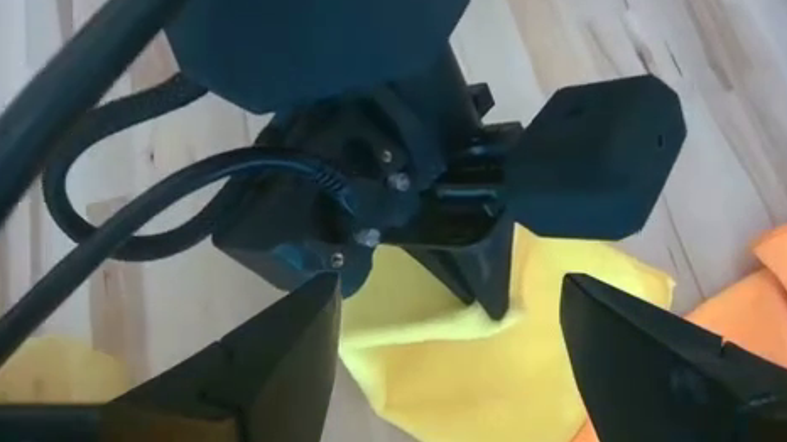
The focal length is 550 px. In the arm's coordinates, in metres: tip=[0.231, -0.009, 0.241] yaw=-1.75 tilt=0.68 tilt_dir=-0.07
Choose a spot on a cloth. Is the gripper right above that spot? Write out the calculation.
Cloth: pixel (461, 375)
Spot straight below the gripper: (452, 353)
Offset right in the picture ≈ 0.005 m
Offset up in the picture ≈ -0.013 m
Picture right, in the arm's axes = (cos(yaw), sin(yaw)) = (cos(-1.75), sin(-1.75)) = (-0.178, -0.984)
Picture up, in the arm's axes = (-sin(yaw), cos(yaw)) = (0.984, -0.178)
Move = offset right × picture right + offset up × picture up = 0.005 × (-0.178, -0.984) + (-0.013) × (0.984, -0.178) = (-0.014, -0.003) m
New position = tip + move = (0.231, -0.009) + (-0.014, -0.003) = (0.217, -0.012) m
Distance to move = √((-0.014)² + (-0.003)²) = 0.014 m
Lined up (within 0.02 m)? 0.014 < 0.02, so yes
